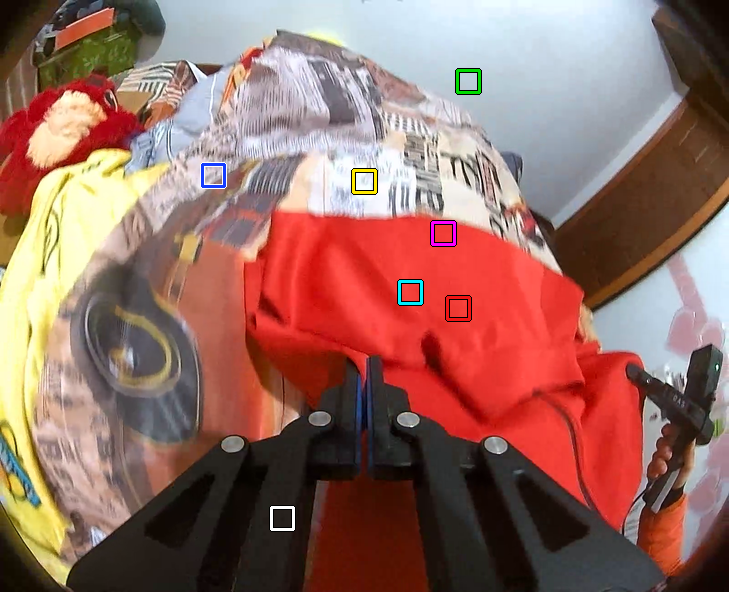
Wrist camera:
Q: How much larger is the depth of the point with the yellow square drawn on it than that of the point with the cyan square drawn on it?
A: 5.0 inches
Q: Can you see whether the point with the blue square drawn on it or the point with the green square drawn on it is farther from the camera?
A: the point with the green square drawn on it
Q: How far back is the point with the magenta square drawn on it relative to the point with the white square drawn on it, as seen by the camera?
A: 10.4 inches
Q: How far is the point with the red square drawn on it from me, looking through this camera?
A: 10.0 inches
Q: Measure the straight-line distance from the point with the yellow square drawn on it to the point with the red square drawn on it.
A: 9.1 inches
